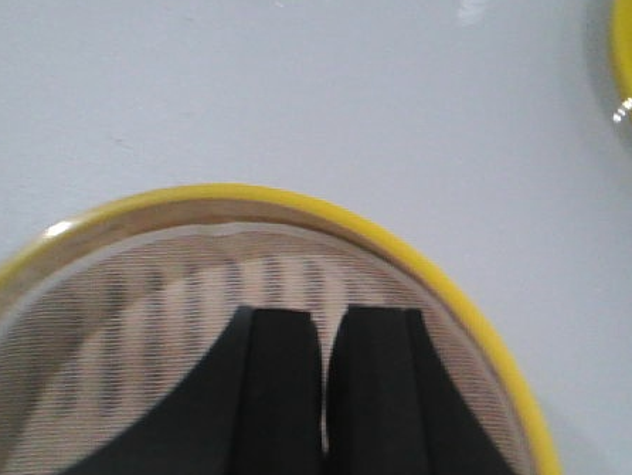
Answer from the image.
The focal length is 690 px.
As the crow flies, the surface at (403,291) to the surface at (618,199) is 17cm.
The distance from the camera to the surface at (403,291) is 26cm.
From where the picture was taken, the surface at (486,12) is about 40cm away.
